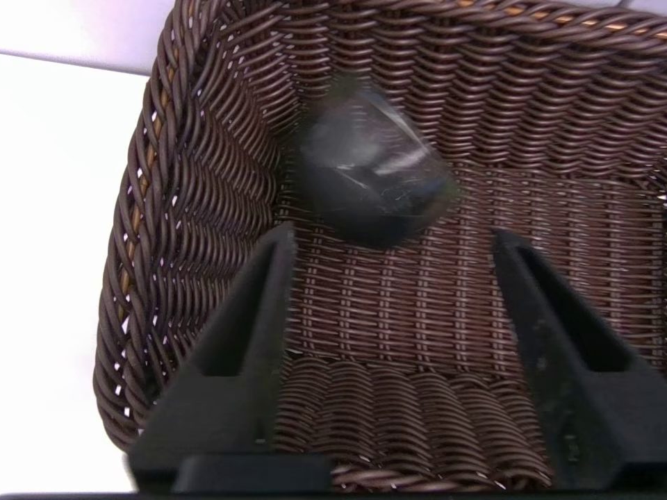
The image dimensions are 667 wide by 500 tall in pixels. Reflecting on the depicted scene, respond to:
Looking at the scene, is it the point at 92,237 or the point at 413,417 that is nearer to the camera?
the point at 413,417

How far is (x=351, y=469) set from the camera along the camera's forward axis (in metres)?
0.151

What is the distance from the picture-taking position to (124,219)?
16.4 cm

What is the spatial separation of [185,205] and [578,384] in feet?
0.502

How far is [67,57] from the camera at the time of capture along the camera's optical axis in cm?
29.4

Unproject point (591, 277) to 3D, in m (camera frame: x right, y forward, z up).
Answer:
(0.150, 0.252, -0.016)

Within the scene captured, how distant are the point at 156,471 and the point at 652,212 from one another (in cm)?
29.4

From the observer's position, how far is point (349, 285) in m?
0.255

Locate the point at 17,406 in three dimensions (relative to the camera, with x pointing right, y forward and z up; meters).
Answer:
(-0.174, 0.254, -0.087)

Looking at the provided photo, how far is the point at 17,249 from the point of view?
27.3 centimetres

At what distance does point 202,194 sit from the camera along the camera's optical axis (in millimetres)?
195

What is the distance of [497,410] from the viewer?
0.674 feet

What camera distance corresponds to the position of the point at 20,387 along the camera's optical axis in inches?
10.07

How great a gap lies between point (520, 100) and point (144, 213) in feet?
0.589

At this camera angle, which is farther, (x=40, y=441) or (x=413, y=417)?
(x=40, y=441)

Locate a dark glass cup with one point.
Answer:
(368, 183)

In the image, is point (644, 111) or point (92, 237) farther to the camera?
point (92, 237)

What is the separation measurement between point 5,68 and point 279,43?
0.209 metres
